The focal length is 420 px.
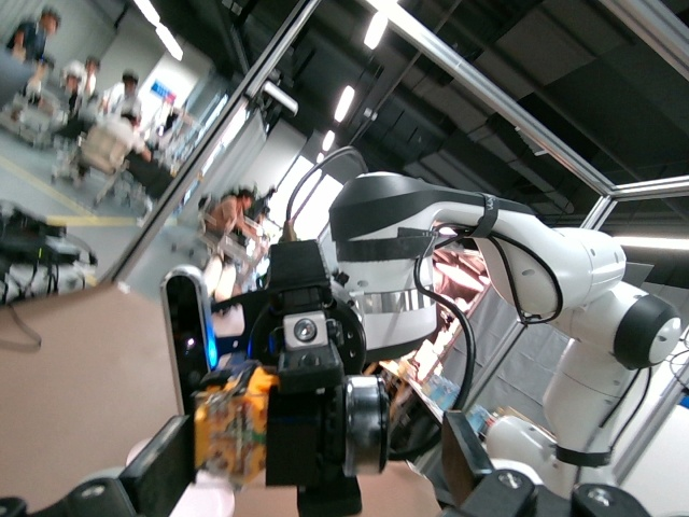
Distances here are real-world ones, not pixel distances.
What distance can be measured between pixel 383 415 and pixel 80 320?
104.1 cm

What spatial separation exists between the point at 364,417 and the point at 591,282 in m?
0.451

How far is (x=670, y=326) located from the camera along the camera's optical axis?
1.687 ft

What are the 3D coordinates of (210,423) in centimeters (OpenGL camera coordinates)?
(-4.9, -5.7, -14.7)

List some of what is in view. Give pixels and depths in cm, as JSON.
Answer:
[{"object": "switch", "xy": [227, 428], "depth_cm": 14.9}]

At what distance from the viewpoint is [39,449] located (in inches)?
22.96

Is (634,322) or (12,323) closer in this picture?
(634,322)

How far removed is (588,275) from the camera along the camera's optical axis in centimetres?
49.8

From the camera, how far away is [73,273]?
3.817ft

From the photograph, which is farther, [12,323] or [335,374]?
[12,323]

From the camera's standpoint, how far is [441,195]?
0.426 meters

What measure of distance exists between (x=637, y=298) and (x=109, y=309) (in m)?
1.181

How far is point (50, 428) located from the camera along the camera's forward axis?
63.1 cm

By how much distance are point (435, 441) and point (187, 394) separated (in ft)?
0.749

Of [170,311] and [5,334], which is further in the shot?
[5,334]

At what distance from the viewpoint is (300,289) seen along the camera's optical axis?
214mm

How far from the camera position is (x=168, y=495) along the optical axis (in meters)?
0.127

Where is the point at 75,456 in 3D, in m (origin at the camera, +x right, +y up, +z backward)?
(-0.403, -0.286, -0.612)
